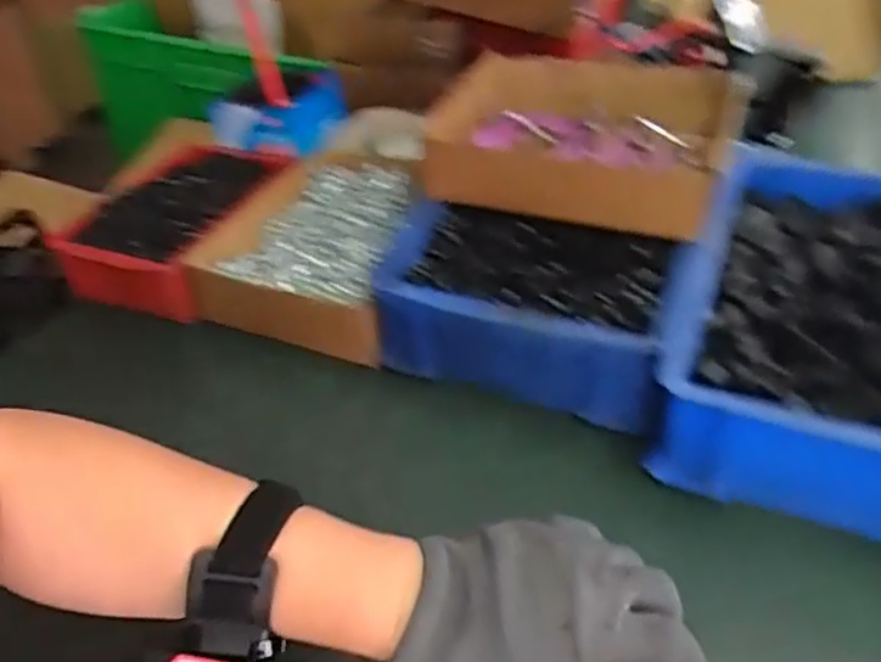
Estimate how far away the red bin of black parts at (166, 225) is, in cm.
65.6
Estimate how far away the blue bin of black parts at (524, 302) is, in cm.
53.6
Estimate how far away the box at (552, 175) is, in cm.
61.9
